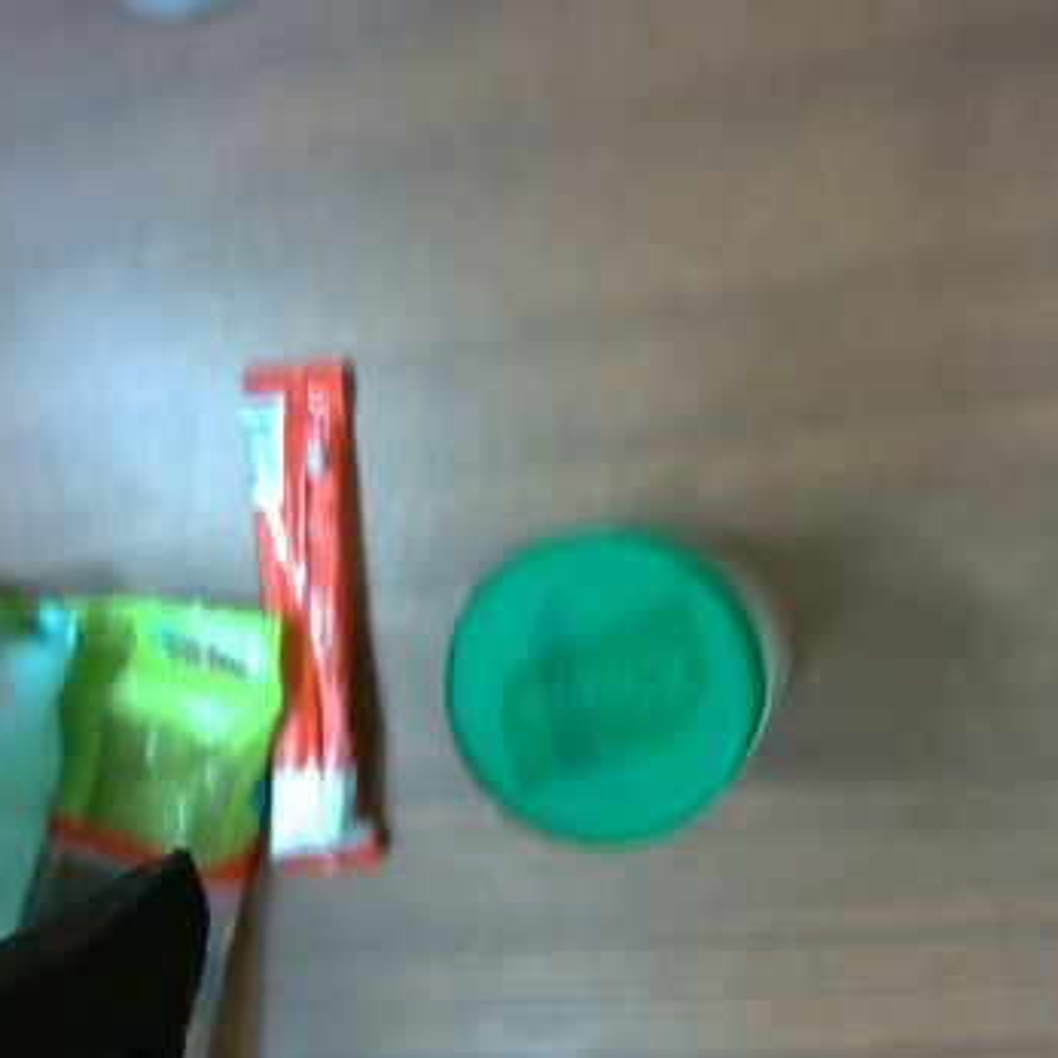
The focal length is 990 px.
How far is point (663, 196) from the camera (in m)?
0.28
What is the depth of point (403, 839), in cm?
30.1
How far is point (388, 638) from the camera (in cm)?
30.2
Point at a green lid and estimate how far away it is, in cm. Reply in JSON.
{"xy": [605, 660], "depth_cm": 19.7}
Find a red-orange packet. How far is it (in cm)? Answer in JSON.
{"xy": [321, 833], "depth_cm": 29.4}
